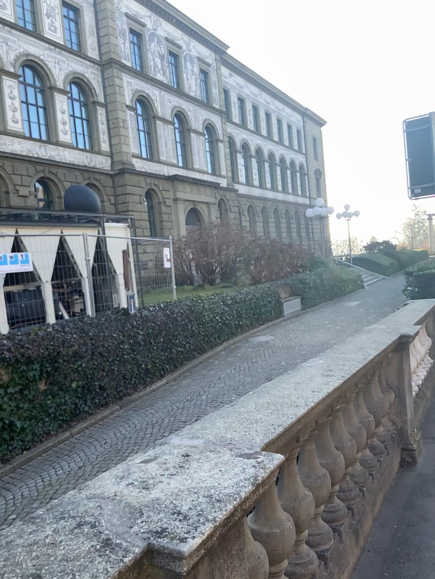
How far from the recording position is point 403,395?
152 inches

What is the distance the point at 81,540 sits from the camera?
37.9 inches

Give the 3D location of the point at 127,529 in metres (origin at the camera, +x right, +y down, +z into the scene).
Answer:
(-0.19, 0.51, 1.00)

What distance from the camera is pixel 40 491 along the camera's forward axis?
123 centimetres

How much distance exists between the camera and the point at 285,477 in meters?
2.05

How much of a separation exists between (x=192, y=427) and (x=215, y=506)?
0.56 m

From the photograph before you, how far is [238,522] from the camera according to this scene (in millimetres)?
1311

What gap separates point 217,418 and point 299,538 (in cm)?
84

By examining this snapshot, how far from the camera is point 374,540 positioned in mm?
2795

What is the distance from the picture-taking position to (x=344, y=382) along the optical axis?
2.22 metres

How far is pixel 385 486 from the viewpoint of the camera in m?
3.27

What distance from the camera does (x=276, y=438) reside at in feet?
5.78

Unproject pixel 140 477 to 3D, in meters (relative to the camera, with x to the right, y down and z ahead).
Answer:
(-0.19, 0.49, 1.24)

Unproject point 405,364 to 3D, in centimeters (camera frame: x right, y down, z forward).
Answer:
(152, 65, 391)
